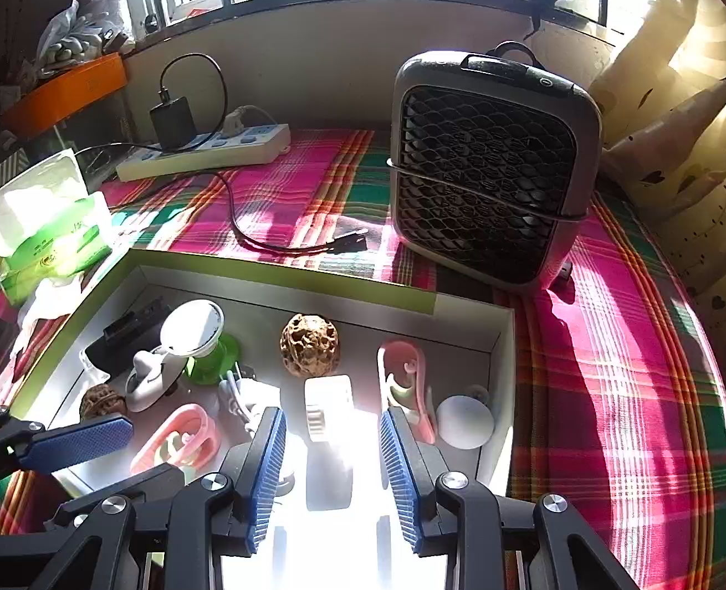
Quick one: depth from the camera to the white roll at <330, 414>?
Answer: Somewhere near 125 millimeters.
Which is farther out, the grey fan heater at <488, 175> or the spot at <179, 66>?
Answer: I think the spot at <179, 66>.
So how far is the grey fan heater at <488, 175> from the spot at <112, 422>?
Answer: It comes to 213 millimeters.
